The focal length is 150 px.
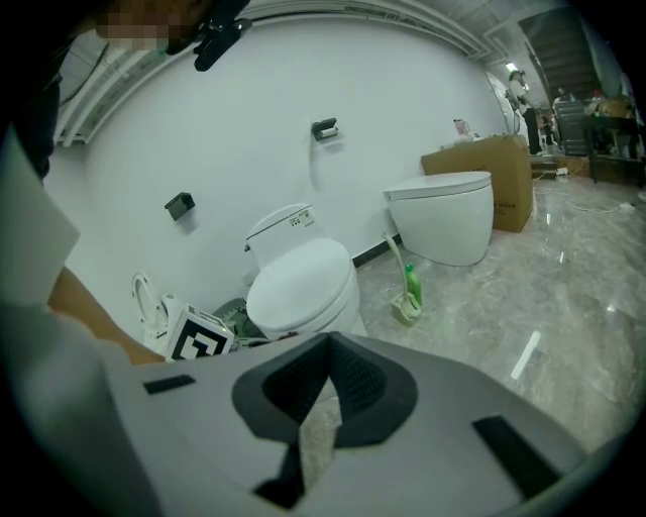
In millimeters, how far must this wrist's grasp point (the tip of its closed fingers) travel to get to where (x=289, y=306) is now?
231

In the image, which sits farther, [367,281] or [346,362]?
[367,281]

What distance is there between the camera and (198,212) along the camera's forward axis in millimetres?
860

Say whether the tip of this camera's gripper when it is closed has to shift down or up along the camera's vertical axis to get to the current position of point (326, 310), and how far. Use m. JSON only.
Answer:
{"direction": "down", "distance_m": 0.049}

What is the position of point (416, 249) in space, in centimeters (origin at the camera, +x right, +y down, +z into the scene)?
(64.5, -5.2, 104.0)

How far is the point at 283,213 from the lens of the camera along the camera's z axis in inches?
28.80

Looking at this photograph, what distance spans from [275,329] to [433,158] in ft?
5.32

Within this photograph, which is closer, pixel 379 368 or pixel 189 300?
pixel 379 368

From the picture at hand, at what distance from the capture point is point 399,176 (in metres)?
1.17

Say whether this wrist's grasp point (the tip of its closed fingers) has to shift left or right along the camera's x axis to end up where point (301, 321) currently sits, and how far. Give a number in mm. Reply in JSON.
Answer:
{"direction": "left", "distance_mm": 44}

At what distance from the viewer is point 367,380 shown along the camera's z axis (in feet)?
0.21

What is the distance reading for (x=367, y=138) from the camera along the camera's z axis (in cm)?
101.8

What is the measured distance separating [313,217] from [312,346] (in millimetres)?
707

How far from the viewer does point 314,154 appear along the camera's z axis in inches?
38.03

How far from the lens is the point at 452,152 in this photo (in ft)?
2.76

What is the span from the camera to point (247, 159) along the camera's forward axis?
2.823ft

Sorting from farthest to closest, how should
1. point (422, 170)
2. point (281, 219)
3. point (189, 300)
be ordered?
point (422, 170) > point (189, 300) > point (281, 219)

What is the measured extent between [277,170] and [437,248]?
1.16 metres

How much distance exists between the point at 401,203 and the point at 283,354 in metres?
1.07

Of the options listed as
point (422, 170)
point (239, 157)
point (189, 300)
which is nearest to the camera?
point (239, 157)

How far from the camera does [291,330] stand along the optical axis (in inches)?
10.58

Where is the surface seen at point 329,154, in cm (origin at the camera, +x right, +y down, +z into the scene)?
(0.3, -74.3, 99.1)

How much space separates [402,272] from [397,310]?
0.18m

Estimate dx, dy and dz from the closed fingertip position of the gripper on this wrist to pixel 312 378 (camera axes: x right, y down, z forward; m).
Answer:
(-0.004, 0.024, -0.025)

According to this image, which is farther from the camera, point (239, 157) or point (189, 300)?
point (189, 300)

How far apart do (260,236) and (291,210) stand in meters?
0.20

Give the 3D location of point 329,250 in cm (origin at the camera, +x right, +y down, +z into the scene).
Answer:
(0.1, -2.0, 50.1)
